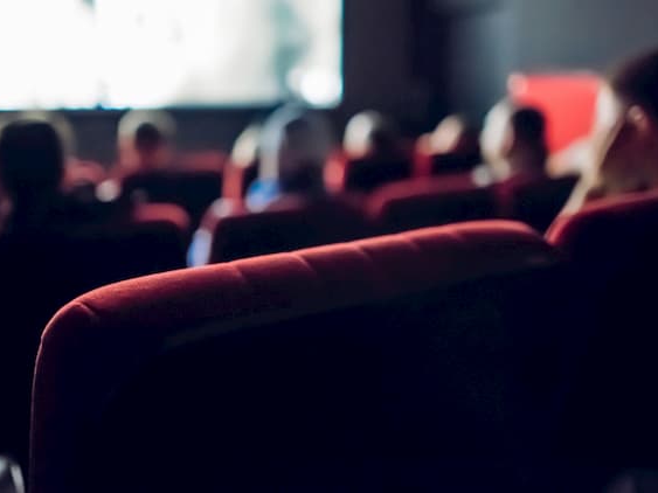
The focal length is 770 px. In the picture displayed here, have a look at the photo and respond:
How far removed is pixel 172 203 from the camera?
13.1 feet

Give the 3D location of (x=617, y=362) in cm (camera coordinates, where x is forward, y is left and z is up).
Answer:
(133, -50, -20)

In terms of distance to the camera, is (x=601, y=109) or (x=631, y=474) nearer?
(x=631, y=474)

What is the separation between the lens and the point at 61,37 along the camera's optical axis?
605 centimetres

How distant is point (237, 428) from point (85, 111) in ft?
19.7

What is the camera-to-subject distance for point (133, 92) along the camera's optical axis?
646 cm

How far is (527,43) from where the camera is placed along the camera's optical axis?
21.7 ft

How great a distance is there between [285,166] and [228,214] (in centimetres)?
83

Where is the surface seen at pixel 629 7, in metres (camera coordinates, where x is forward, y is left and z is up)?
(5.54, -2.15, 1.72)

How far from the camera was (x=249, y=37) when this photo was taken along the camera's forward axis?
6.89 m

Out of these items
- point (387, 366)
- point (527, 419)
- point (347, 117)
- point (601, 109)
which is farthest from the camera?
point (347, 117)

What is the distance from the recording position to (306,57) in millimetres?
7197

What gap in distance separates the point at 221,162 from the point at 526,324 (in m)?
4.61

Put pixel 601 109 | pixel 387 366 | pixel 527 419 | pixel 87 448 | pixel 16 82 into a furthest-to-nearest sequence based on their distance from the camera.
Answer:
1. pixel 16 82
2. pixel 601 109
3. pixel 527 419
4. pixel 387 366
5. pixel 87 448

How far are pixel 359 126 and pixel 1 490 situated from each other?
4296mm

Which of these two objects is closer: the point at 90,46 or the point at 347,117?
the point at 90,46

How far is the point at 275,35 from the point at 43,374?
6543mm

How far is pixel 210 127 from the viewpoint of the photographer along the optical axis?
7.04 metres

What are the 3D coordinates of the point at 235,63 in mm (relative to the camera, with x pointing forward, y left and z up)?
(6904, 844, 1650)

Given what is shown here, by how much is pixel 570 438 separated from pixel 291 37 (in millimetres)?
6171

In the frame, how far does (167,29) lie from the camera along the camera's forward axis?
21.1 ft

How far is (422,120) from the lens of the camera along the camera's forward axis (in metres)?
7.89

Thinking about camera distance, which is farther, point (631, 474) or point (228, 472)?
point (631, 474)
